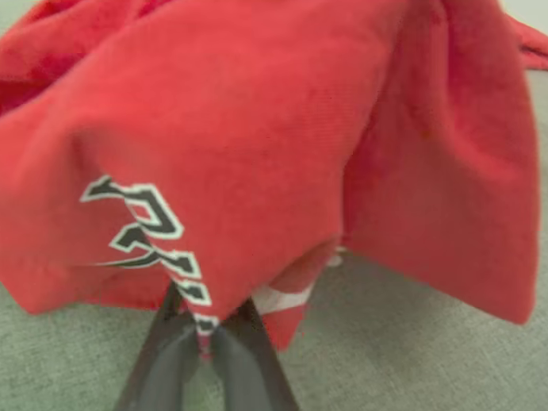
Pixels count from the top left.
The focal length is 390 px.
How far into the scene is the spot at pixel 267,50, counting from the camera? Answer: 7.6 centimetres
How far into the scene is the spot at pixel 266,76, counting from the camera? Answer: 7.4 centimetres
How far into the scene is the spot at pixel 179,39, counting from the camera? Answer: 7.4 centimetres
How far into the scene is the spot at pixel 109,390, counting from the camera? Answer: 9.7 centimetres
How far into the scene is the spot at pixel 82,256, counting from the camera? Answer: 8.6 centimetres
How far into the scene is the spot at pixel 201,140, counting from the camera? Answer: 6.9 centimetres
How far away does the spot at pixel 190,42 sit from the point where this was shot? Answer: 7.4 centimetres
